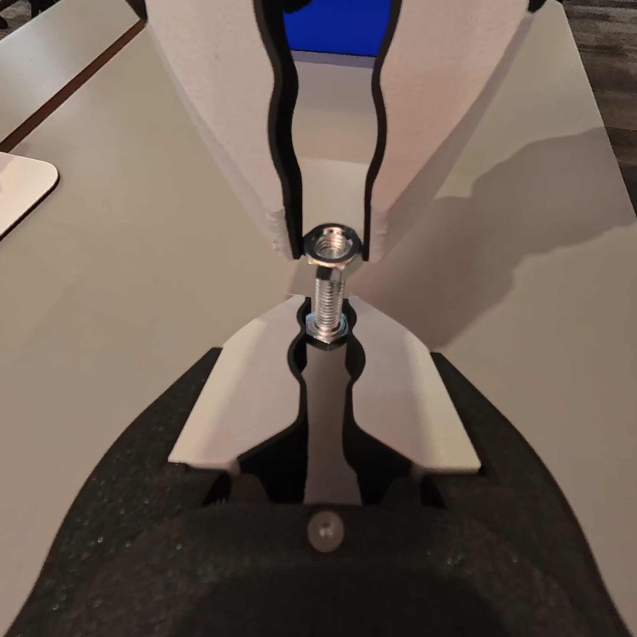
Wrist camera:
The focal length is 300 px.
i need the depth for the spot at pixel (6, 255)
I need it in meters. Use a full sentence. Relative to the camera, the spot at pixel (6, 255) sits at a depth of 0.250 m.
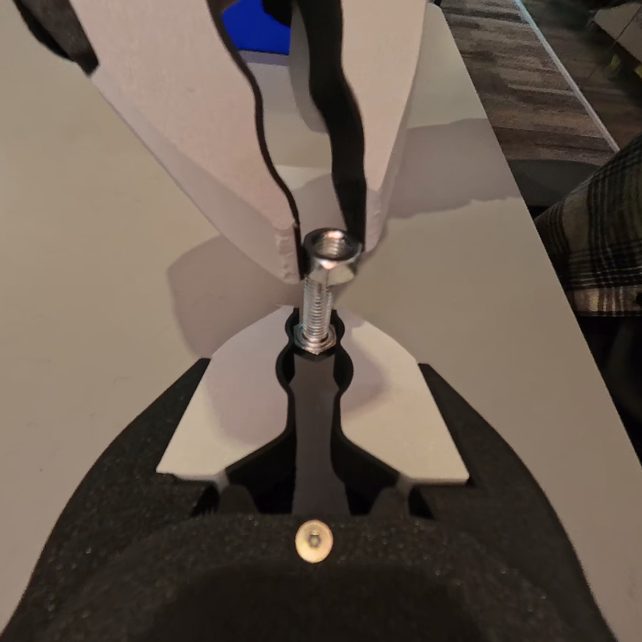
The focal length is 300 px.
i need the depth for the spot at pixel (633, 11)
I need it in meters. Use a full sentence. Relative to the camera, the spot at pixel (633, 11) sits at a depth of 2.099 m.
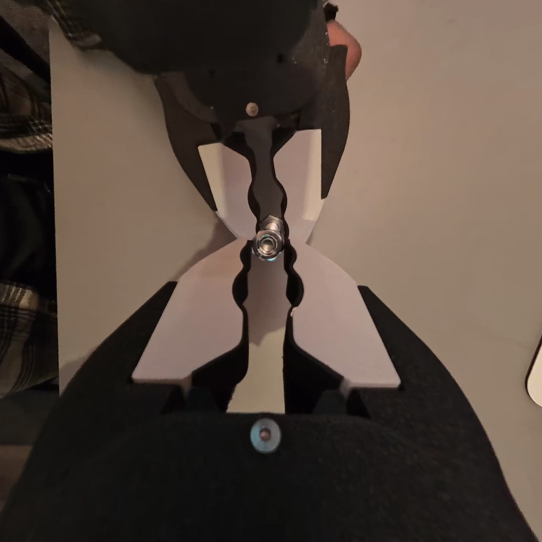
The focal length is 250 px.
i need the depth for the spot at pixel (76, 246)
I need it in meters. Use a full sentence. Relative to the camera, the spot at pixel (76, 246) sits at a depth of 0.260 m.
